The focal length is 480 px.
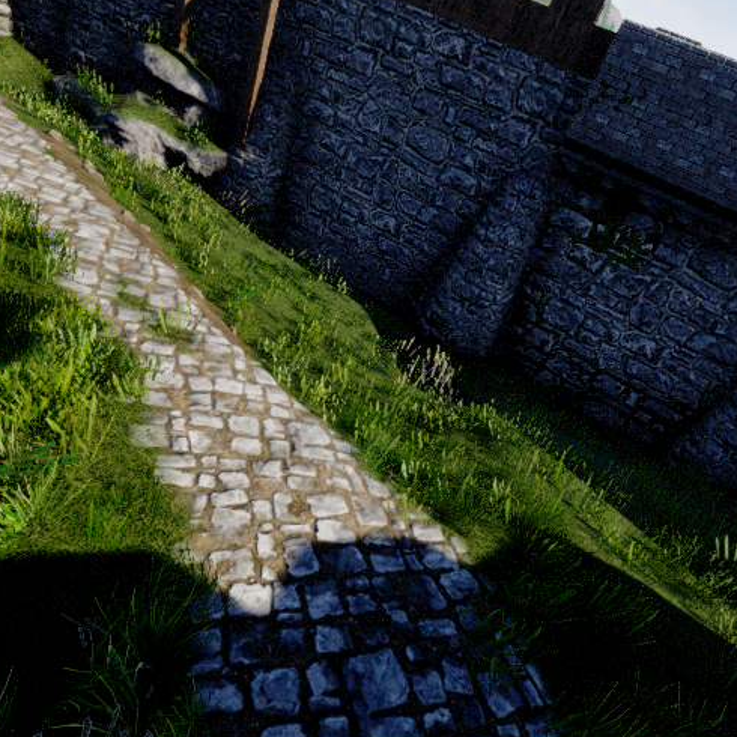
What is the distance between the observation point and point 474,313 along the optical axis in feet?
44.2

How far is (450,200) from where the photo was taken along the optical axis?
14.2 metres

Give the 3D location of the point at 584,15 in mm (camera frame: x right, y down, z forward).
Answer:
(5153, -8408, 11244)

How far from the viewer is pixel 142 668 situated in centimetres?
323

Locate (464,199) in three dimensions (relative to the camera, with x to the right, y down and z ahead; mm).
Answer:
(2807, -4950, 13968)

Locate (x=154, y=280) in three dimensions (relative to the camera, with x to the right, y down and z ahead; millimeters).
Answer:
(-3191, -1313, 7353)

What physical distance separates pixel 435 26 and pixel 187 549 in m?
14.2

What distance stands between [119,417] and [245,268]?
24.4 ft

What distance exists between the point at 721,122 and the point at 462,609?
12010 mm

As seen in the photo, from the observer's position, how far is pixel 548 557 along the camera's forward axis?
5.14 m

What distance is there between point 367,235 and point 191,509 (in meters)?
12.8

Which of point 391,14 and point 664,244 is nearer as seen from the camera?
point 664,244

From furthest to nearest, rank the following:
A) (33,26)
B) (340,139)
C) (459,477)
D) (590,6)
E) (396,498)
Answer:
1. (33,26)
2. (340,139)
3. (590,6)
4. (459,477)
5. (396,498)

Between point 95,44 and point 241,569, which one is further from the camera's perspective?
point 95,44

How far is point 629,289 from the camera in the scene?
12.8m

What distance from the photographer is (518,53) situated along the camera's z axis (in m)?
12.1

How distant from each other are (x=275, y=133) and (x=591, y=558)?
1471 centimetres

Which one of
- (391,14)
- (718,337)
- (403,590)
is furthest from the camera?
(391,14)

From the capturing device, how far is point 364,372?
934 centimetres

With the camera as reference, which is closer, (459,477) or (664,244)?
(459,477)

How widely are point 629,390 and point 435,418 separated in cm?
855

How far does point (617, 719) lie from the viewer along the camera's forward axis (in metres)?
4.02

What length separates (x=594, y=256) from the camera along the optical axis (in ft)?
42.3
